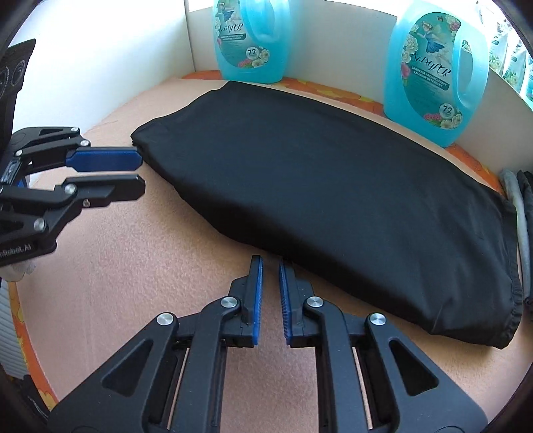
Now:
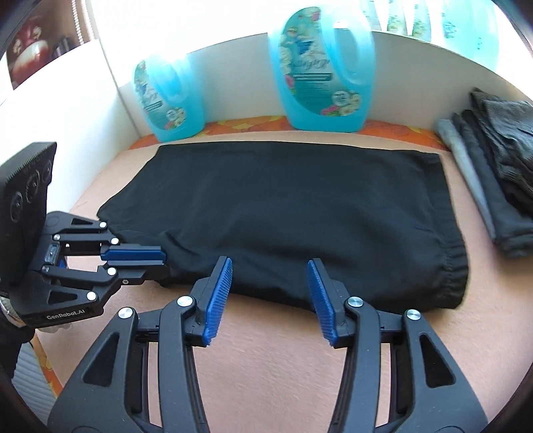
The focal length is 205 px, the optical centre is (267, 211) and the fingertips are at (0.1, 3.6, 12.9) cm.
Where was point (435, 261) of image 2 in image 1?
[510, 303]
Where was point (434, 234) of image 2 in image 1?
[509, 278]
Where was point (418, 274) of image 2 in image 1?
[497, 312]
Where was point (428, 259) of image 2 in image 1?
[507, 300]
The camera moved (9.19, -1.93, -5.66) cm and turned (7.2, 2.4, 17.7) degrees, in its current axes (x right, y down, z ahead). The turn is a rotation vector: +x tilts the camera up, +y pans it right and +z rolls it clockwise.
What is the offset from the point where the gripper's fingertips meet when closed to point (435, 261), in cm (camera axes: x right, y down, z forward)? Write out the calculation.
Same point in image 1: (510, 303)
Lens distortion: too large to triangulate
Estimated depth ≈ 12.0 cm
Right of the camera ≈ 13.5 cm
Down from the camera ≈ 4.0 cm
From the fingertips = (right, down, depth) − fingertips = (13.5, 4.0, 12.0) − (0.1, 3.6, 12.9) = (13.4, 0.4, -0.9) cm
Between the fingers? no
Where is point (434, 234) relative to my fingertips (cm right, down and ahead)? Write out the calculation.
Same point in image 1: (509, 278)
Lens distortion: too large to triangulate
Estimated depth ≈ 14.1 cm
Right of the camera ≈ 15.4 cm
Down from the camera ≈ 2.1 cm
From the fingertips = (right, down, depth) − fingertips = (15.4, 2.1, 14.1) − (0.1, 3.6, 12.9) = (15.3, -1.5, 1.2) cm
Between the fingers? no
